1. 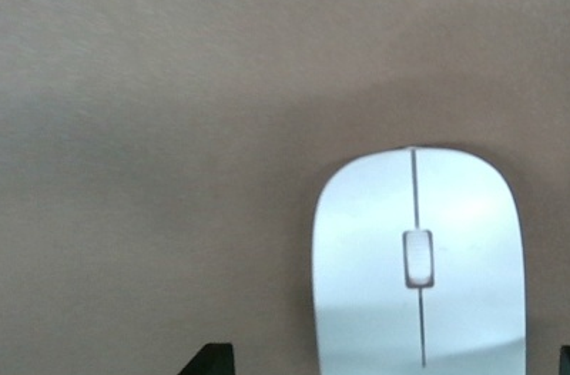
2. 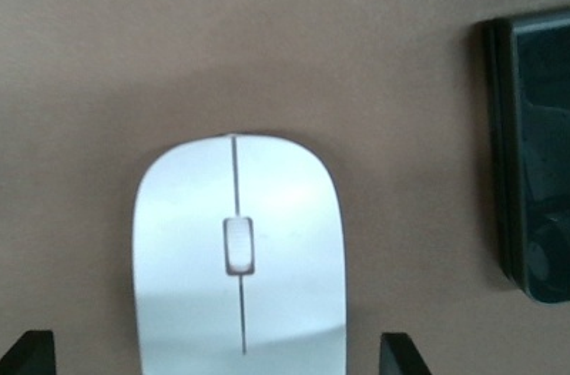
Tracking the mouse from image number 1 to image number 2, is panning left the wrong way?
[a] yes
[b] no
b
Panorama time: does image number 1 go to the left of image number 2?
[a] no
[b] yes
b
